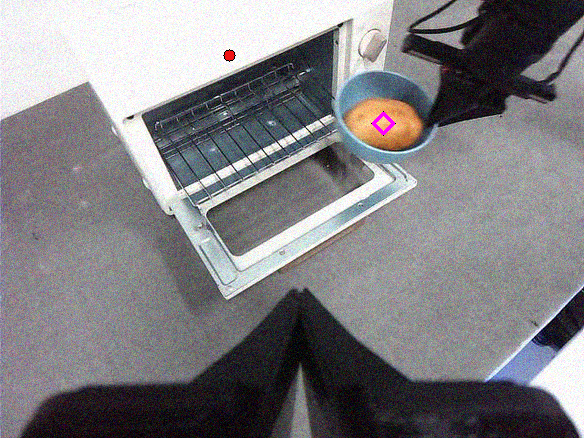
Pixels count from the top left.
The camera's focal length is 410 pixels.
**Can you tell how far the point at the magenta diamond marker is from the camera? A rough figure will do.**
48 centimetres

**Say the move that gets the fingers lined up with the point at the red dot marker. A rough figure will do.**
left 8 centimetres and up 8 centimetres

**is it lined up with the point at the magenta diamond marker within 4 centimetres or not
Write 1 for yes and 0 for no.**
0

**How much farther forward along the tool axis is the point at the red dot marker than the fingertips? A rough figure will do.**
38 centimetres

